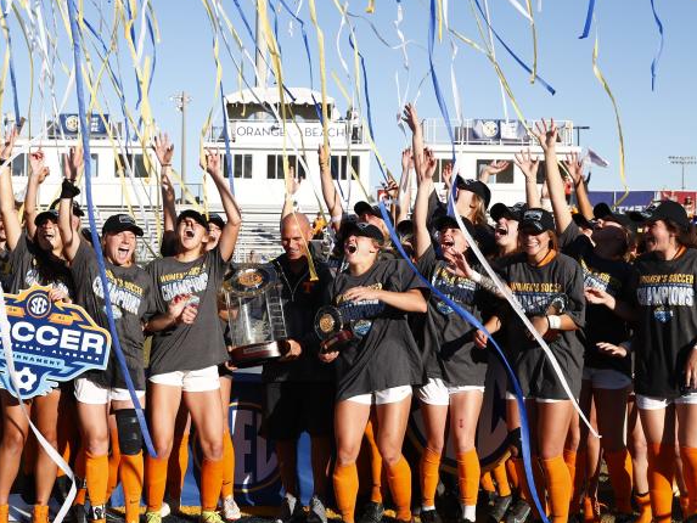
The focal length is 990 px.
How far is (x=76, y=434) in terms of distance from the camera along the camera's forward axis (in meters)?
5.54

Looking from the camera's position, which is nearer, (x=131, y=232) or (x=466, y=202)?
(x=131, y=232)

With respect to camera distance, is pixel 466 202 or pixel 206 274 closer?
pixel 206 274

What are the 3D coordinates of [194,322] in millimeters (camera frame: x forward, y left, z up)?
(5112, 807, -322)

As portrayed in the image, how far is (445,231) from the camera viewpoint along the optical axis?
5.21 metres

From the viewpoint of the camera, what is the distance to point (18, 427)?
4882mm

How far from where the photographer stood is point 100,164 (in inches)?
1800

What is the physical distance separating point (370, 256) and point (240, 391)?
1.26 meters

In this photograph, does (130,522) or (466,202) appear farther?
(466,202)

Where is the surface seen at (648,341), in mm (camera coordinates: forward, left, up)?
(4998, -1467, -389)

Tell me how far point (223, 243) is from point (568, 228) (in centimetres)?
210

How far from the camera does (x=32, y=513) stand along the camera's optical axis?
5.24 m

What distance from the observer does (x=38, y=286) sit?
193 inches

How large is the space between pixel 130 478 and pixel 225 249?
4.21 feet

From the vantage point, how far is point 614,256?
572cm

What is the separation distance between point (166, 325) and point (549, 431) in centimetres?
199

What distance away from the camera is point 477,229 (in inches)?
242

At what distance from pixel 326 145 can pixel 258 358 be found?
220cm

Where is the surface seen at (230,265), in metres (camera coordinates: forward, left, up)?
(5.47, 0.66, -0.02)

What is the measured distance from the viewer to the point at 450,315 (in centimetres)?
531

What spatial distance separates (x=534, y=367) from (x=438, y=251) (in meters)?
0.91
